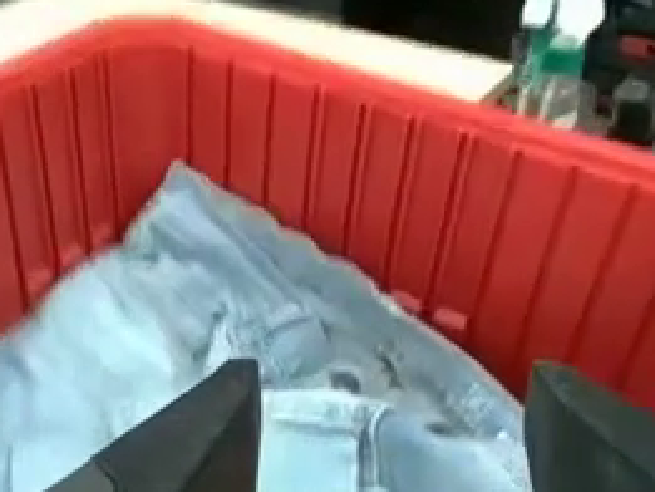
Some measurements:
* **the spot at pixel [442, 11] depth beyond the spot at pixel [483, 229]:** 1.403 m.
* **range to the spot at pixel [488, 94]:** 0.873 m.
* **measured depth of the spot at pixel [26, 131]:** 0.469 m.
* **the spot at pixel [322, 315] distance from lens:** 0.541 m.
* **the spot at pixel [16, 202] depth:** 0.478 m.
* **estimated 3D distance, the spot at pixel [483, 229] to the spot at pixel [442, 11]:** 1.509 m.
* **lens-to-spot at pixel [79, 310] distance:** 0.499 m.
